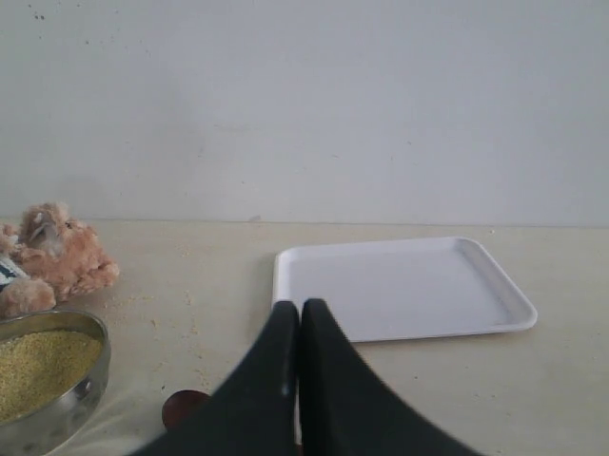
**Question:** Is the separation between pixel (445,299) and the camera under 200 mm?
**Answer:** No.

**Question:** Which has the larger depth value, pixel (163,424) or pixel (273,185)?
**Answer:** Pixel (273,185).

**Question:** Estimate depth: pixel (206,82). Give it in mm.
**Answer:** Roughly 657 mm.

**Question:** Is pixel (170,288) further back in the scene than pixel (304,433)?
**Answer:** Yes.

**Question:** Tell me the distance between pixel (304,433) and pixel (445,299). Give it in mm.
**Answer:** Roughly 444 mm.

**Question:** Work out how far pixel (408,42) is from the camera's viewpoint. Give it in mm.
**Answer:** Roughly 587 mm.

